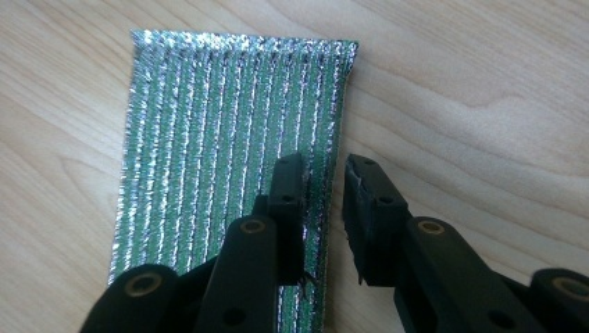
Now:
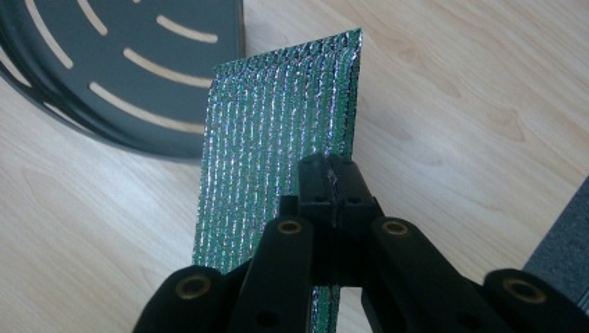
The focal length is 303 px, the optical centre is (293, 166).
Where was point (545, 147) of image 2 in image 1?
out of view
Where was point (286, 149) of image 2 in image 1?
moved
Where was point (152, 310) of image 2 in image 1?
on the gripper
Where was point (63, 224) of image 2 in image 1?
out of view
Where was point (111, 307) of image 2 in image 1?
[23, 225]
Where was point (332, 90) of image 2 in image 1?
moved
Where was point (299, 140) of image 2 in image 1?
moved
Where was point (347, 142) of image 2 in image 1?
moved
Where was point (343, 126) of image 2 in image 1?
moved
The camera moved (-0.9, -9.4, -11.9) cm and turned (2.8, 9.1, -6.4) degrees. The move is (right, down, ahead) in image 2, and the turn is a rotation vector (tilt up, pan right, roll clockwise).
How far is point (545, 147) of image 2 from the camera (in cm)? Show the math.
Match in image 1: out of view, so can't triangulate
Estimated depth: about 26.1 cm
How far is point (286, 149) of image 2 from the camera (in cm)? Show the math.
Match in image 1: it moved, so can't triangulate
Estimated depth: about 14.0 cm
